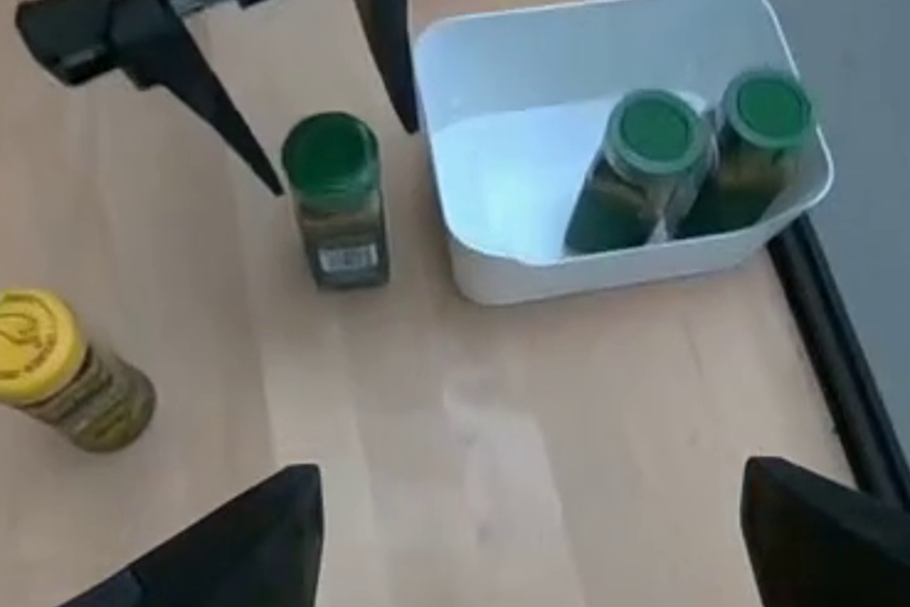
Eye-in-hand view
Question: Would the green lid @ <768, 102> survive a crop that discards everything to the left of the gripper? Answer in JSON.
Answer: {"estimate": "yes"}

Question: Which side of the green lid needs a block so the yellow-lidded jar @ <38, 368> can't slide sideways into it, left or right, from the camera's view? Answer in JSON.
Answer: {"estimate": "left"}

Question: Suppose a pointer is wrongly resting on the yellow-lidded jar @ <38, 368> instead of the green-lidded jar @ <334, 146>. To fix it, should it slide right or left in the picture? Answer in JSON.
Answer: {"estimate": "right"}

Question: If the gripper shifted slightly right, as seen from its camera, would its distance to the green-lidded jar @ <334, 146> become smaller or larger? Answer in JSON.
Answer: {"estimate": "larger"}

